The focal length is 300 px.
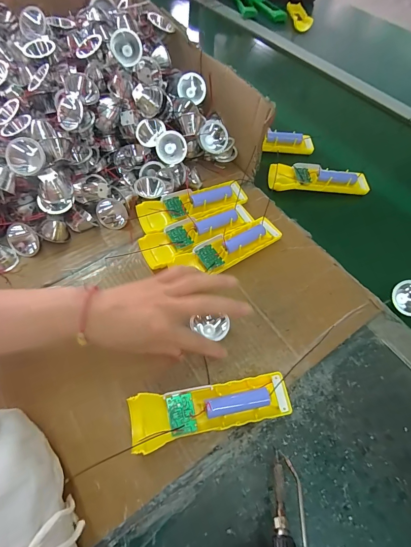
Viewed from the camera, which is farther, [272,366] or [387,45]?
[387,45]

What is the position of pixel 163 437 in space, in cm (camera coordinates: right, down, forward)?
(-3.9, 15.4, 27.9)

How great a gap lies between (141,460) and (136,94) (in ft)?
1.43

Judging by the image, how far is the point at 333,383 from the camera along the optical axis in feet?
1.08

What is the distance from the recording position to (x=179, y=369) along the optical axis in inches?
13.17

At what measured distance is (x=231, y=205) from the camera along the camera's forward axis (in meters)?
0.43

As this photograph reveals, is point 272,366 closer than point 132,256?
Yes

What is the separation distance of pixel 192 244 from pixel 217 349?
146 millimetres

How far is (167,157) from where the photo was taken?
42.9 cm

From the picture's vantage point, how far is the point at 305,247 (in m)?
0.41

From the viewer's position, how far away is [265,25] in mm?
746

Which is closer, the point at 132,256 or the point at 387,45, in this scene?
the point at 132,256

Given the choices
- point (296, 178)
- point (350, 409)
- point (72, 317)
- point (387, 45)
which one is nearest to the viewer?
point (72, 317)

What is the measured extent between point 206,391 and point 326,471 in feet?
0.45

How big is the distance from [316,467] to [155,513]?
0.16 metres

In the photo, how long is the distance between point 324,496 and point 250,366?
13.4cm

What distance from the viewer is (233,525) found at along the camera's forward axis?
0.891ft

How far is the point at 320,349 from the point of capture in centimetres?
34.0

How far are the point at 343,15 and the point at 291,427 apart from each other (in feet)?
5.94

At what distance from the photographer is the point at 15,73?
0.41 meters

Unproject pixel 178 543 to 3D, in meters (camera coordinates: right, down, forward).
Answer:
(-0.024, 0.240, 0.265)

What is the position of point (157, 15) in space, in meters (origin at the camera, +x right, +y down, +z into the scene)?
(-0.069, -0.373, 0.432)

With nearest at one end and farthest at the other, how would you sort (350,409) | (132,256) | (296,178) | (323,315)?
(350,409) < (323,315) < (132,256) < (296,178)
